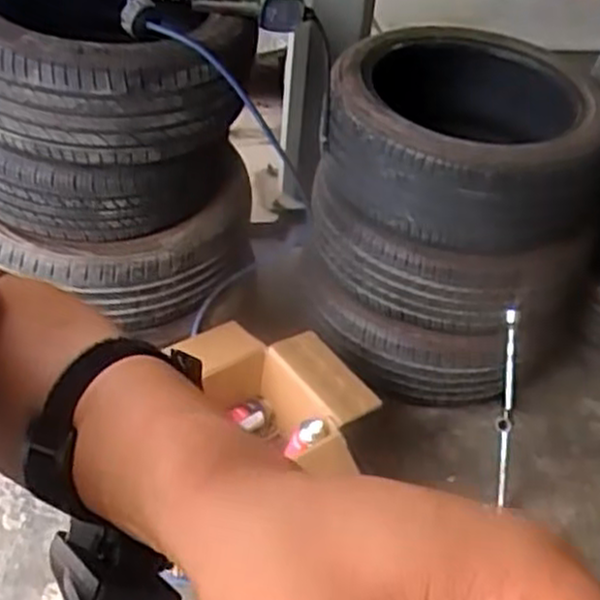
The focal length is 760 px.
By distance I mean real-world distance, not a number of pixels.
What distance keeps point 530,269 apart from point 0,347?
1.367 metres

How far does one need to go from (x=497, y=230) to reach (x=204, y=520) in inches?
54.79

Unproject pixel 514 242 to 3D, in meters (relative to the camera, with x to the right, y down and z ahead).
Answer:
(0.423, -0.114, 1.522)

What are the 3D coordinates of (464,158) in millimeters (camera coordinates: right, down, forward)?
(315, -272, 1463)

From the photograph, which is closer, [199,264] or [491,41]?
[199,264]

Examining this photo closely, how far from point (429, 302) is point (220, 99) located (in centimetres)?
60.7

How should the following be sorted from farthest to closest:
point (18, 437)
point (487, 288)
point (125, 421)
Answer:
point (487, 288) > point (18, 437) > point (125, 421)

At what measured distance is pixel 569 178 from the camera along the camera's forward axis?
147.5 cm

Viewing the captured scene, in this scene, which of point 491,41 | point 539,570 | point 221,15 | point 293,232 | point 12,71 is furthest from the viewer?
point 293,232

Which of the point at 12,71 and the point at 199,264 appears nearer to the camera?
the point at 12,71

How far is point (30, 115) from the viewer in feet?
4.276

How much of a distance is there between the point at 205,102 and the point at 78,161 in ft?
0.854

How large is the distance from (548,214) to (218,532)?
1414 millimetres

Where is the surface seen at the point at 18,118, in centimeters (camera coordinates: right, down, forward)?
(-49.6, -32.0, 131.4)

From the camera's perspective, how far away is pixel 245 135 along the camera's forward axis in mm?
2359

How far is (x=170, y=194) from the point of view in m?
1.482

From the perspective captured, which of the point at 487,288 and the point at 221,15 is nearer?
the point at 221,15

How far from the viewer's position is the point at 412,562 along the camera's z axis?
16.8 centimetres

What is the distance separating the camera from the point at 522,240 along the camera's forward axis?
1.514m

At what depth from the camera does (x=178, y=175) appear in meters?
1.460

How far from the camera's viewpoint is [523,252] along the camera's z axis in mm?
1529

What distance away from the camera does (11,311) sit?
33.4 centimetres

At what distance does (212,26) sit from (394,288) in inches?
25.77
